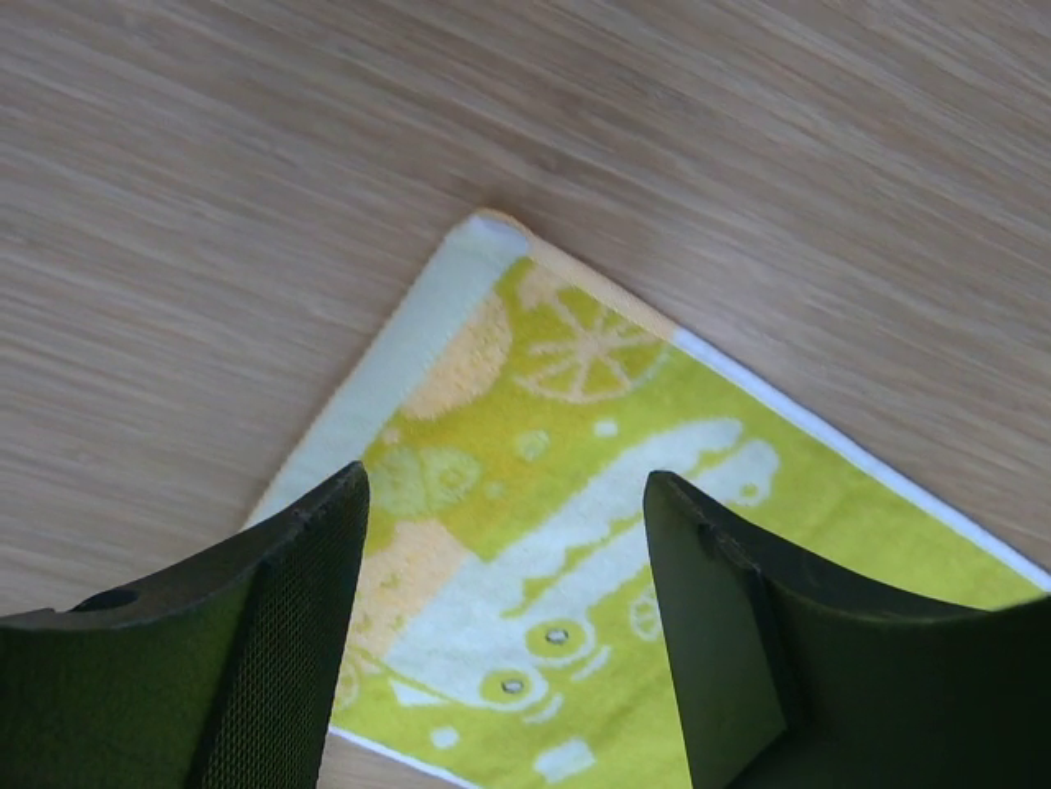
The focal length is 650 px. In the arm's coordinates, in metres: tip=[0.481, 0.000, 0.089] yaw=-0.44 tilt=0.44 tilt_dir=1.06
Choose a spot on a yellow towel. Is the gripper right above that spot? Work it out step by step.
Yellow towel: pixel (513, 406)
Going straight down, the gripper lands at: (506, 361)
Gap right in the image ≈ 0.002 m
Gap up in the image ≈ -0.017 m
Image right, in the arm's axes = (cos(yaw), sin(yaw)) = (cos(-0.44), sin(-0.44)) = (0.905, -0.426)
Image up, in the arm's axes = (-sin(yaw), cos(yaw)) = (0.426, 0.905)
Move = gap right × image right + gap up × image up = 0.002 × (0.905, -0.426) + (-0.017) × (0.426, 0.905) = (-0.005, -0.016) m
Target = tip + move = (0.481, 0.000) + (-0.005, -0.016) = (0.476, -0.016) m
Distance to move = √((-0.005)² + (-0.016)²) = 0.017 m
Lined up (within 0.02 m)? 0.017 < 0.02, so yes
